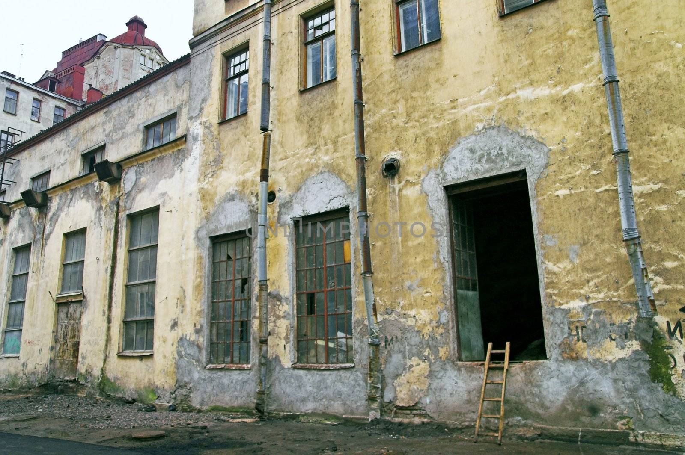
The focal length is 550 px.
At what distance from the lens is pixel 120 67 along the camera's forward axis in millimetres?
34375

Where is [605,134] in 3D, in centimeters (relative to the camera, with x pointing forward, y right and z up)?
(649, 310, 109)

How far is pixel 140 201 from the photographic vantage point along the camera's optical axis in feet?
40.3

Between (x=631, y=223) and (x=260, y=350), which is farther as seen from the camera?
(x=260, y=350)

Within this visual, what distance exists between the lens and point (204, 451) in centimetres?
653

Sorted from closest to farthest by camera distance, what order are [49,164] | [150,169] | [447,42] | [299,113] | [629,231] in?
[629,231], [447,42], [299,113], [150,169], [49,164]

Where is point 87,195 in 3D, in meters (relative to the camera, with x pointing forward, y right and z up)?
(13.87, -6.41, 0.81)

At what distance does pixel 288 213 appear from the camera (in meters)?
9.36

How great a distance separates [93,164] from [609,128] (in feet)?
42.0

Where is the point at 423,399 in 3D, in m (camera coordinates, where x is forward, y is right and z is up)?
(7.27, 1.07, -2.27)

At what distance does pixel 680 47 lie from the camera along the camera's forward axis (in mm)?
6246

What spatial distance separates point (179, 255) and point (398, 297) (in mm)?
5170

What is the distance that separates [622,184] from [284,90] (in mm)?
5954

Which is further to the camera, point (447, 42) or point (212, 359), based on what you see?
point (212, 359)

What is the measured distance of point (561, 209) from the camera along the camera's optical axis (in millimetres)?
6676

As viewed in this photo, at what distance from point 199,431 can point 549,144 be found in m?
6.20

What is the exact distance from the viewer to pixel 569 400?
6215 mm

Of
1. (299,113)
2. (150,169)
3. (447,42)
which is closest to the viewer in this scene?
(447,42)

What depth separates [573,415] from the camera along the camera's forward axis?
6.14m

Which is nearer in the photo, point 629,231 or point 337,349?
point 629,231

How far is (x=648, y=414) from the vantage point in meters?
5.76

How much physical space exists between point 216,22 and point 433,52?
18.0 feet

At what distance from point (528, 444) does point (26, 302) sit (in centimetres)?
1388
